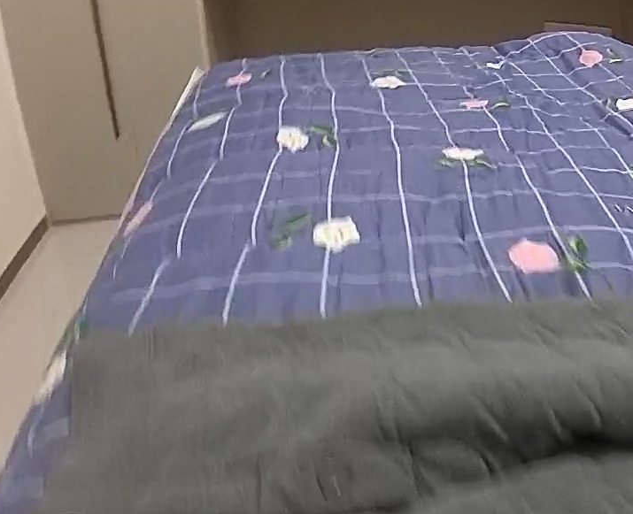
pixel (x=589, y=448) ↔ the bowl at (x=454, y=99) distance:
No bowl in view.
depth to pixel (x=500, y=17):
176cm.
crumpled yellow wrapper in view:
No.
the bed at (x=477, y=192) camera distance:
64cm.
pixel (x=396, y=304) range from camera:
44cm.
